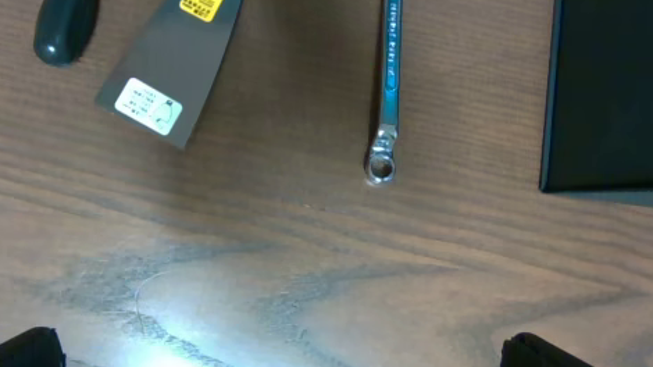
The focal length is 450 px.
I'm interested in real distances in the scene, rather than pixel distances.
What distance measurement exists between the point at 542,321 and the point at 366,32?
19.0 centimetres

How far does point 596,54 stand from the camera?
0.796 ft

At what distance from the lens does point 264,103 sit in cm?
24.0

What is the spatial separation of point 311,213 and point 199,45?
4.13 inches

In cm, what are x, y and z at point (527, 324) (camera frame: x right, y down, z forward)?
(11.2, 8.0, 26.2)

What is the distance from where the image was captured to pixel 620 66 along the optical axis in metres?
0.23

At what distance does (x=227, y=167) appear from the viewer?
0.766ft

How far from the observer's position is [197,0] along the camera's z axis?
22.8cm

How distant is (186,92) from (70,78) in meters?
0.06

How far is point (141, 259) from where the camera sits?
0.22 metres

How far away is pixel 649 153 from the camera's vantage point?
203 millimetres

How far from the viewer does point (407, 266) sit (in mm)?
250

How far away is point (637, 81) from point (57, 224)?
0.28 m

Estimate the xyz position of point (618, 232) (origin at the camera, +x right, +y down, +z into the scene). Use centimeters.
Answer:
(17.0, 2.9, 27.7)

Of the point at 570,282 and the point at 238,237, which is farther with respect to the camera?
the point at 570,282

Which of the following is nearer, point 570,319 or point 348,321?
point 348,321

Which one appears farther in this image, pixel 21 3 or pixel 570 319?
pixel 570 319

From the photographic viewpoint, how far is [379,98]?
242 mm

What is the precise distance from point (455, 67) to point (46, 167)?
225 millimetres

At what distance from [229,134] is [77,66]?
0.279ft

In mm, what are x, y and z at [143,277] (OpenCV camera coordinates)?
(-94, 48, 221)
